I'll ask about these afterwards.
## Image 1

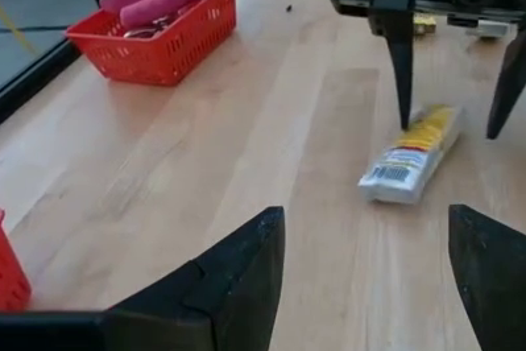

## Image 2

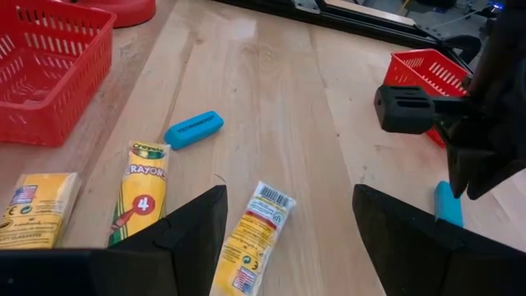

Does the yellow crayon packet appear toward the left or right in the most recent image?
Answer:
left
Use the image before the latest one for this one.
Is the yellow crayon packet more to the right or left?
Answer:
right
